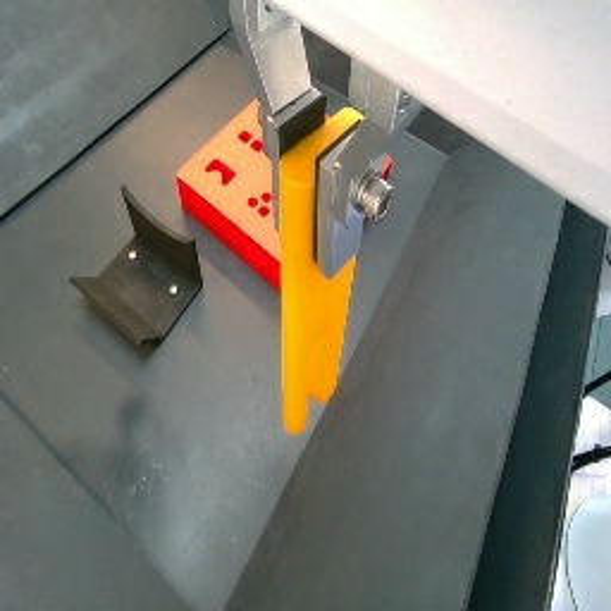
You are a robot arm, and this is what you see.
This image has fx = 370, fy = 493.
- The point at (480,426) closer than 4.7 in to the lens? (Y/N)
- N
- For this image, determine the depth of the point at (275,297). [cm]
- 50.9 cm
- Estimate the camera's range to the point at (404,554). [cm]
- 26.7 cm
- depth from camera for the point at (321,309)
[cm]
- 17.7 cm
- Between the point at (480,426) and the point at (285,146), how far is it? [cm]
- 24.7 cm
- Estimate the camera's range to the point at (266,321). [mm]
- 492 mm
